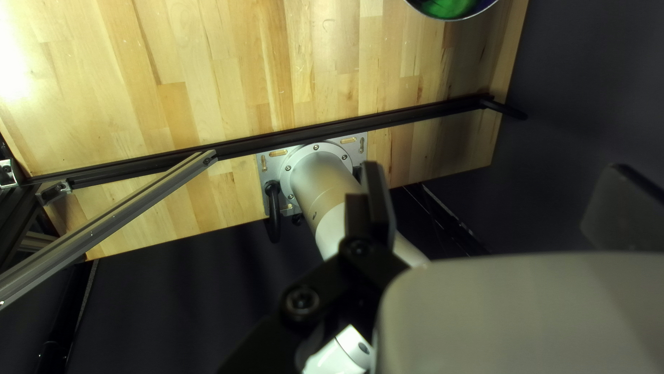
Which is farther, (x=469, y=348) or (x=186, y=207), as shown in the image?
(x=186, y=207)

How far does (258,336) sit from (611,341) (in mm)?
70

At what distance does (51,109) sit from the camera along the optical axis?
17.52 inches

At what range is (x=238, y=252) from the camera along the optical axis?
0.859 metres

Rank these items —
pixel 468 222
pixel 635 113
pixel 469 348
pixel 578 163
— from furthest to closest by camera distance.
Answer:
pixel 468 222
pixel 578 163
pixel 635 113
pixel 469 348

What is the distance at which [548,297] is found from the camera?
0.069 metres

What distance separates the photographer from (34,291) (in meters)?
0.758

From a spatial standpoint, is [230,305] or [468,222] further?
[468,222]

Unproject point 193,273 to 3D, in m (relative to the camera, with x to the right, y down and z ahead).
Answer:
(-0.302, 0.196, 0.817)

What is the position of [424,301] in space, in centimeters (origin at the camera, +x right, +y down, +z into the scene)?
(1.8, 2.2, 7.0)

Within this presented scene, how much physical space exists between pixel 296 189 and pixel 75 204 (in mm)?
309

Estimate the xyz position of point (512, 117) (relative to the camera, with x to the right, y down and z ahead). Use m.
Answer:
(0.342, -0.125, 0.683)

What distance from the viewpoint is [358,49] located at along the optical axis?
1.757 ft

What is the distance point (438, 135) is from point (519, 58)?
18.8 cm

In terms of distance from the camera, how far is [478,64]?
0.620 meters

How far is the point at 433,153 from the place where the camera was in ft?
2.263

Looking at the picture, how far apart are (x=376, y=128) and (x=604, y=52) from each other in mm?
333

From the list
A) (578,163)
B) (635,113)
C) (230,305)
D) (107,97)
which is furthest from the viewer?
(230,305)

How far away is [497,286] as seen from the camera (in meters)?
0.072

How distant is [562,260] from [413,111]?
56.0 cm

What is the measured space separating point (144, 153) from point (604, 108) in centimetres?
66.1

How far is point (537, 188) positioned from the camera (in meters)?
0.666

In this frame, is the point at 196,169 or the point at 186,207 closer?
the point at 196,169
